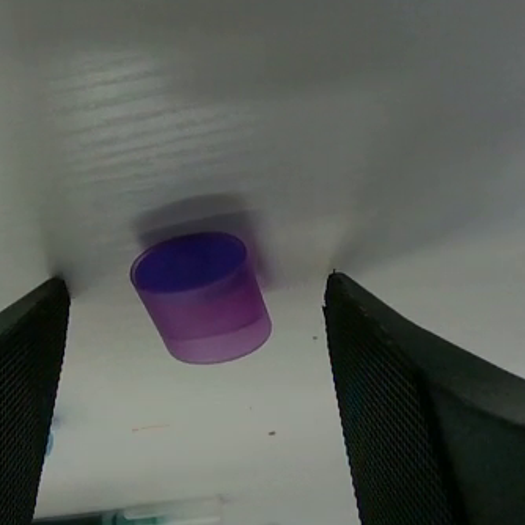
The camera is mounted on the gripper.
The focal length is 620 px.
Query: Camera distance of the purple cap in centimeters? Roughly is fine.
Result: 13
